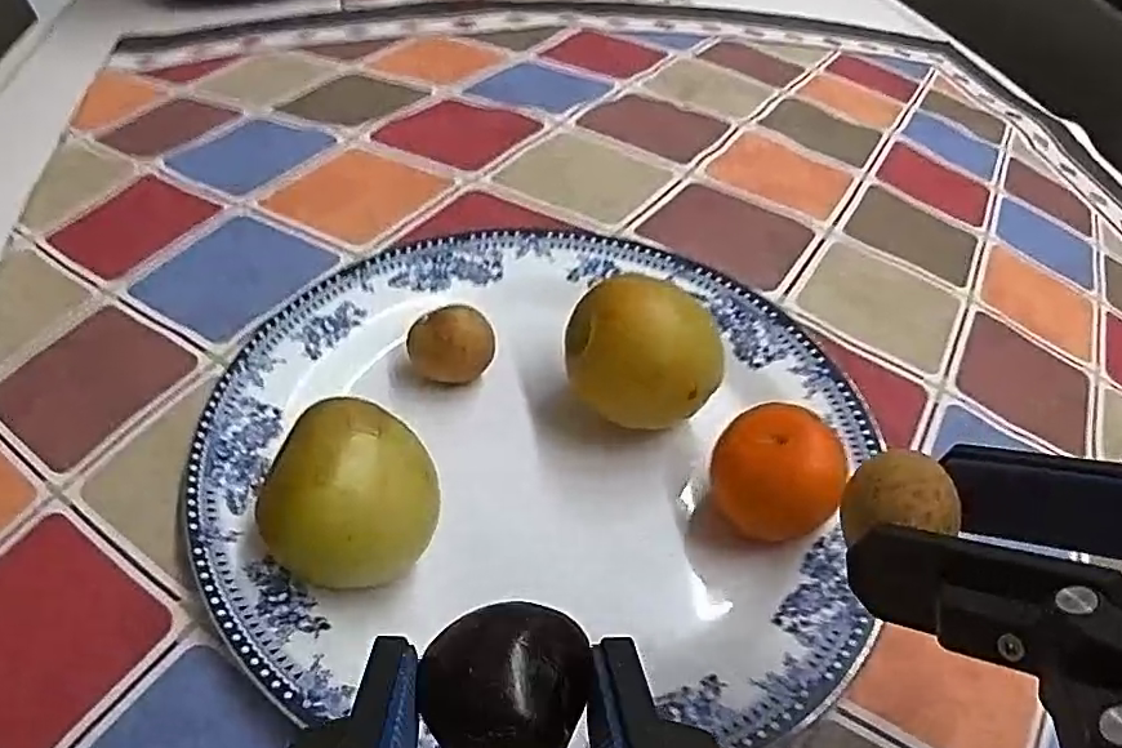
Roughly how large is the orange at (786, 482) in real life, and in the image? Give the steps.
Actual size ≈ 3.8 cm
Edge pixels: (732, 422), (822, 522)
Apparent size = sqrt((822 - 732)^2 + (522 - 422)^2) = 135 px
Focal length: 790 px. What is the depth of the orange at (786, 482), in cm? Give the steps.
Depth = focal length * actual size / apparent size = 790 * 3.8 / 135 = 22.2 cm
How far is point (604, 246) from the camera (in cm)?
30.2
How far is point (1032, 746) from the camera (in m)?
0.186
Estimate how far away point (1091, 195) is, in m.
0.423
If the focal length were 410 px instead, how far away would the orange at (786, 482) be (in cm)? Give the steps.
Depth = focal length * actual size / apparent size = 410 * 3.8 / 135 = 11.5 cm
